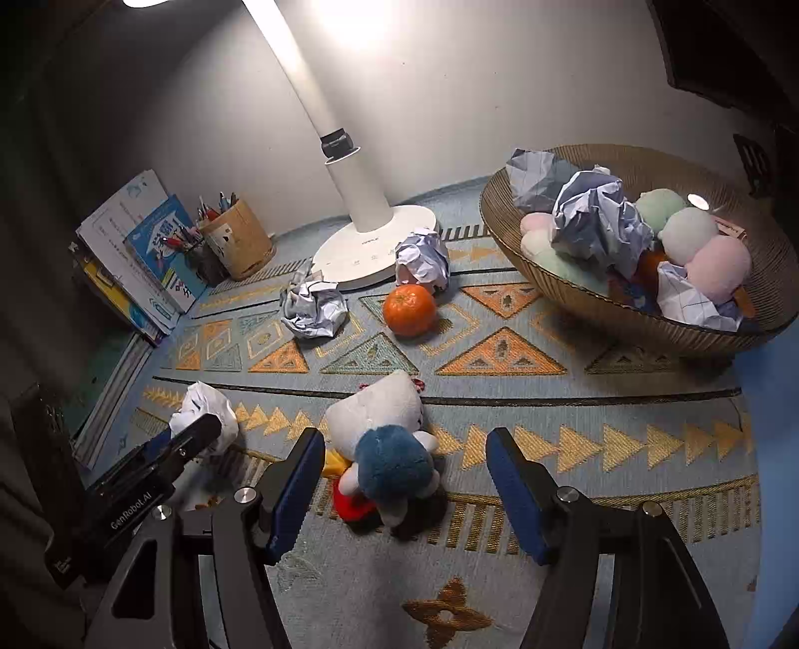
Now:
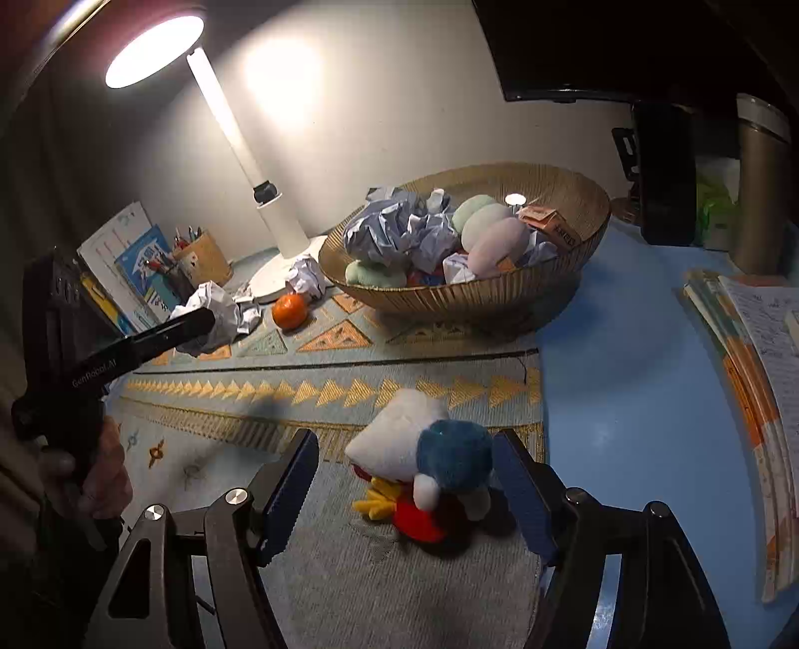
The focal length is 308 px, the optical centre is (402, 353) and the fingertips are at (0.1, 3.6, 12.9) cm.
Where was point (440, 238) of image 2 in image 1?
[643, 237]
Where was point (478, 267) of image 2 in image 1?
[713, 293]
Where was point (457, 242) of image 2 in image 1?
[658, 245]
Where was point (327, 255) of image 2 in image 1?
[508, 238]
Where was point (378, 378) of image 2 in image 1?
[594, 425]
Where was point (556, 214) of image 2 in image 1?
[746, 235]
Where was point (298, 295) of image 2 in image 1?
[421, 287]
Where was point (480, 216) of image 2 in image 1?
[689, 221]
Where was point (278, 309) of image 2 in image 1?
[397, 306]
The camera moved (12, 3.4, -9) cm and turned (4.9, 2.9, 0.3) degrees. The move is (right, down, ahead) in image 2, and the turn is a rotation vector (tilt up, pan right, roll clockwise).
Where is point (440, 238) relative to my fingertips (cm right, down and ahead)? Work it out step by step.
In image 1: (643, 237)
Lens distortion: too large to triangulate
Depth ≈ 25.0 cm
Right of the camera ≈ 3.2 cm
Down from the camera ≈ -9.9 cm
From the fingertips = (right, down, depth) - fingertips = (3.2, -9.9, 25.0) - (0.1, 3.6, 12.9) = (3.1, -13.5, 12.1) cm
If I closed now, would that point be between the fingertips? no
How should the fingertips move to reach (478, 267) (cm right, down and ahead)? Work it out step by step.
In image 1: (713, 293)
Lens distortion: too large to triangulate
Depth ≈ 20.6 cm
Right of the camera ≈ 5.3 cm
Down from the camera ≈ -6.0 cm
From the fingertips = (right, down, depth) - fingertips = (5.3, -6.0, 20.6) - (0.1, 3.6, 12.9) = (5.2, -9.6, 7.7) cm
If I closed now, would that point be between the fingertips? no
